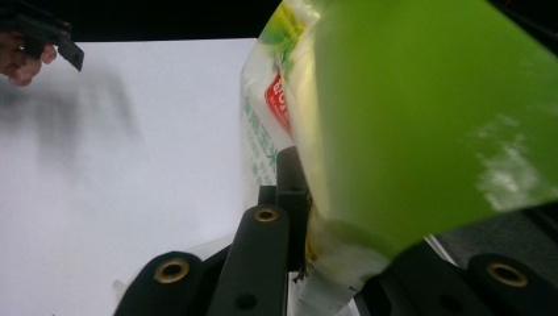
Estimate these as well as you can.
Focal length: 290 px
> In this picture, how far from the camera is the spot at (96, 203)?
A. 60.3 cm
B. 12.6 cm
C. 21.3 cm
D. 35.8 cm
D
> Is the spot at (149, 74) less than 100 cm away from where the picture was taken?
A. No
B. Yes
B
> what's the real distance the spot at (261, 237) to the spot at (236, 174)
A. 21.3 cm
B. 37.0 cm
B
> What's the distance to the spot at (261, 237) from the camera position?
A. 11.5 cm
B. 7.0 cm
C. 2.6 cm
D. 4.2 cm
B
